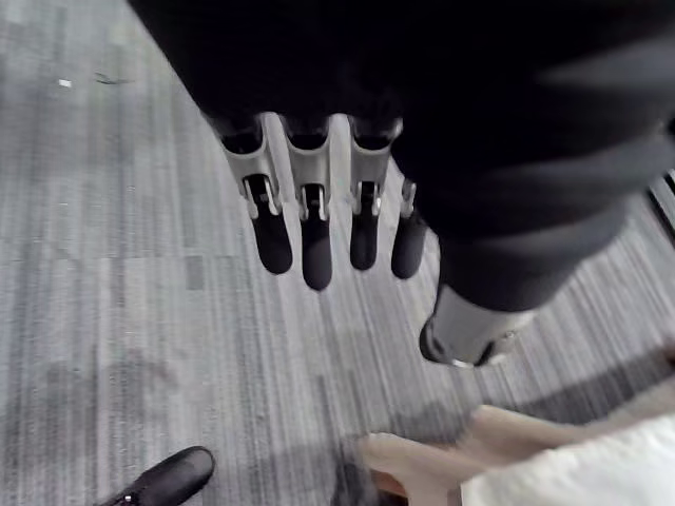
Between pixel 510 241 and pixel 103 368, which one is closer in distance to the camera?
pixel 510 241

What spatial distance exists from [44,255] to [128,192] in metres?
0.176

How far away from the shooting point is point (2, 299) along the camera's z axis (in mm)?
485

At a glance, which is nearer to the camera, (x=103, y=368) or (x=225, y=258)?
(x=103, y=368)

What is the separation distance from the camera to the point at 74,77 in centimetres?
68.4

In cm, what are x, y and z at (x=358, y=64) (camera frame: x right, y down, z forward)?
(0.2, -3.6, 5.9)

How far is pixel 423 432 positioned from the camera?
67.3 cm

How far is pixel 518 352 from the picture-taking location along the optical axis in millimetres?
820

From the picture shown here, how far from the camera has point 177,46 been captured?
64 mm

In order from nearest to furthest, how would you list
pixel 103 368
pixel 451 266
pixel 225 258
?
pixel 451 266, pixel 103 368, pixel 225 258

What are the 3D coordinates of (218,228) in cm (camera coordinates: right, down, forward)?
(-27.1, -7.2, 67.4)

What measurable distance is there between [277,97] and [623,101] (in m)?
0.063

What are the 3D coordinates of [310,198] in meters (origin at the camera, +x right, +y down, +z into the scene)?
(-0.015, -0.027, 0.133)

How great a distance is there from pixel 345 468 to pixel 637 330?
3.943 feet

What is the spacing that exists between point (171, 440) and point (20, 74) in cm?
78.1

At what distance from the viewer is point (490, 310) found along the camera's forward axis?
9.8 cm

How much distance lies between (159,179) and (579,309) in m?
1.244

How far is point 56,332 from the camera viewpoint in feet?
1.631

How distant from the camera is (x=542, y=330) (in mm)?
905

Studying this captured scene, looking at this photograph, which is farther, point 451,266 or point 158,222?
point 158,222

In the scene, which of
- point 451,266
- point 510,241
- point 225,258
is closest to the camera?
point 510,241

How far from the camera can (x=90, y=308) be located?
529mm

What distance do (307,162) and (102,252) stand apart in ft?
2.008
